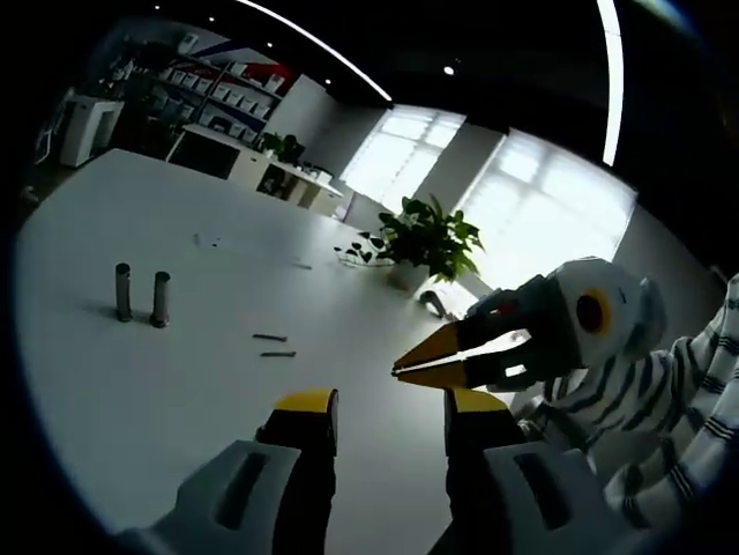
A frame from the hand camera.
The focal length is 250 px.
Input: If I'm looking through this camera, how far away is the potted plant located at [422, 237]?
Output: Close to 84.6 cm.
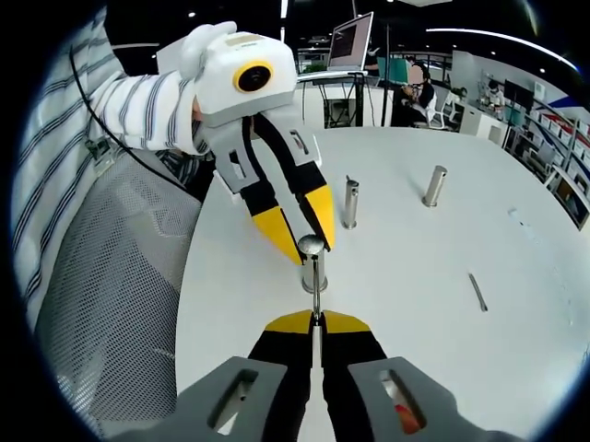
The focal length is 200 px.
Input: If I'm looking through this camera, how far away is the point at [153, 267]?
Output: Close to 19.4 cm.
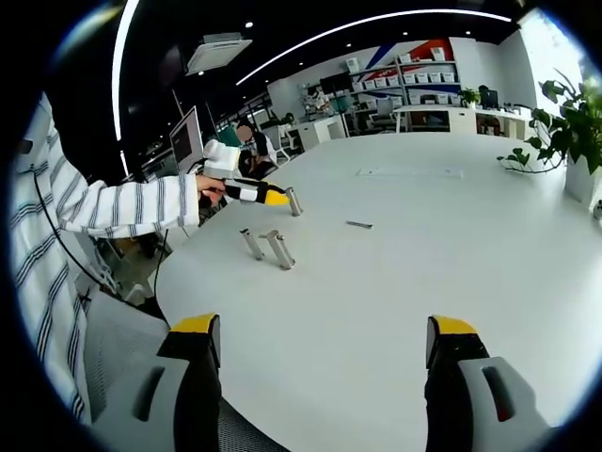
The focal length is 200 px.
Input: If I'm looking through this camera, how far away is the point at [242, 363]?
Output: Close to 19.0 cm.
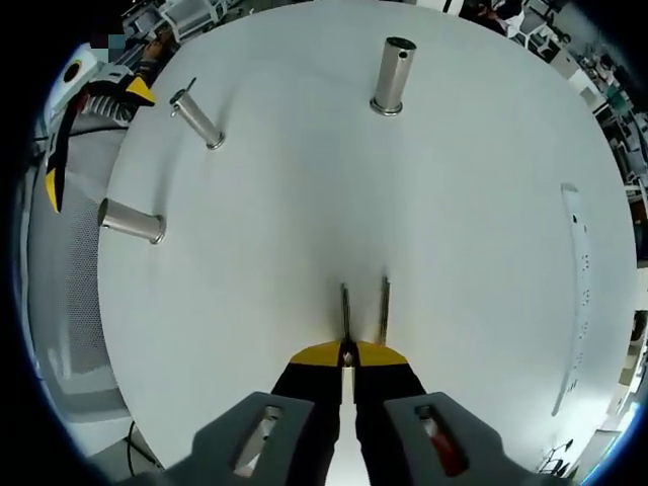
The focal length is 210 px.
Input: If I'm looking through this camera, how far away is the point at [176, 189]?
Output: Close to 13.7 cm.
